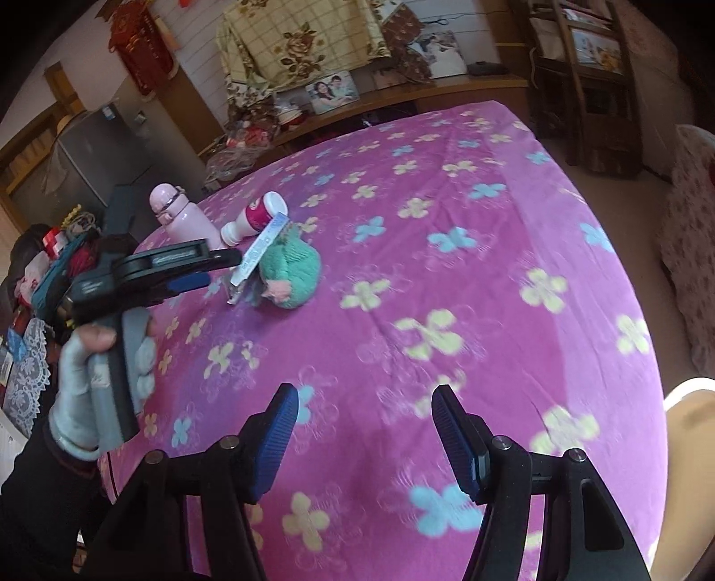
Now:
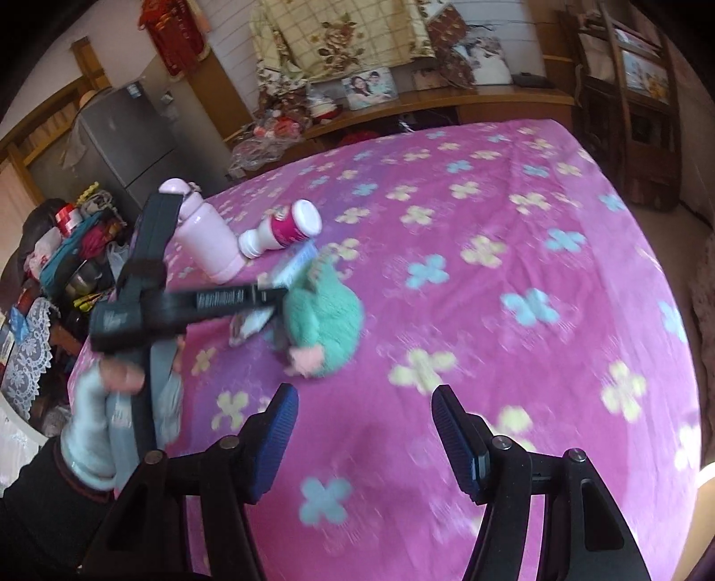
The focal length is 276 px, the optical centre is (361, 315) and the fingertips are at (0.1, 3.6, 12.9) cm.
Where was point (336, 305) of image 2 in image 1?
[300, 252]
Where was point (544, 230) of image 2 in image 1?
[469, 186]
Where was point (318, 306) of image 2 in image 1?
[287, 252]
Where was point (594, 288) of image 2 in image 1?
[510, 219]
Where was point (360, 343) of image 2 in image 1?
[318, 285]
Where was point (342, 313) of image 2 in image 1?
[305, 258]
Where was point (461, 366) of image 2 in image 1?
[394, 287]
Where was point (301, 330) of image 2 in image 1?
[274, 270]
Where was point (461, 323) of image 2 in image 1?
[395, 259]
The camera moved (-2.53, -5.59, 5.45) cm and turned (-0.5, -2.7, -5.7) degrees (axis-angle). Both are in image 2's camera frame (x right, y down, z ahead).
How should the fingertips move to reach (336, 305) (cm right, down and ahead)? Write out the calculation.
Same point in image 1: (300, 252)
Lens distortion: small
With the camera's turn undone = (300, 252) rotated by (0.5, 2.7, 5.7) degrees = (320, 245)
Shift in y = 245 - 305 = -60 px
Pixels from centre = 245 - 315 = -70 px
Depth = (focal length * move down - pixels from centre * move ahead) / shift = (276 * (-5.59) - (-70) * 5.45) / (-60) = (-1542.84 - (-381.5)) / (-60) = -1161.34 / (-60) = 19.4 cm
Right of the camera = (x - centre x) * depth / focal length = (336 - 361) * 19.4 / 276 = -1.8 cm
Down from the camera = (y - centre y) * depth / focal length = (305 - 315) * 19.4 / 276 = -0.7 cm
Offset = (right, down, depth) - fingertips = (-1.8, -0.7, 19.4) - (0.1, 3.6, 12.9) = (-1.9, -4.3, 6.5) cm
Between the fingers? no
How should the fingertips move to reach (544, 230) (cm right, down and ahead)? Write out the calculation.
Same point in image 1: (469, 186)
Lens distortion: too large to triangulate
Depth by eye ~ 21.2 cm
Right of the camera ~ 17.5 cm
Down from the camera ~ -8.1 cm
Offset = (right, down, depth) - fingertips = (17.5, -8.1, 21.2) - (0.1, 3.6, 12.9) = (17.4, -11.7, 8.3) cm
Between the fingers? no
